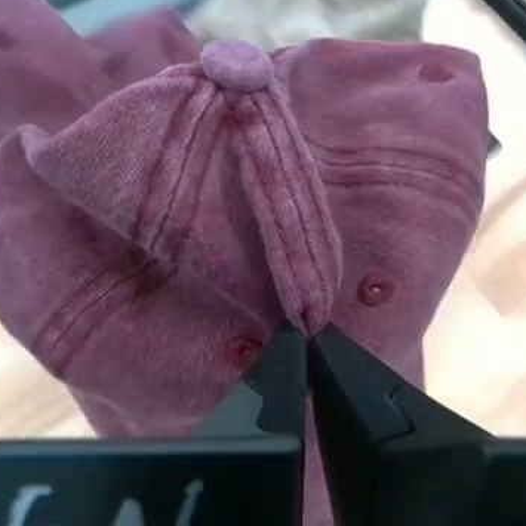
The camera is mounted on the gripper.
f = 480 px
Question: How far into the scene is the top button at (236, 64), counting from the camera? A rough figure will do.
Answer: 10 centimeters

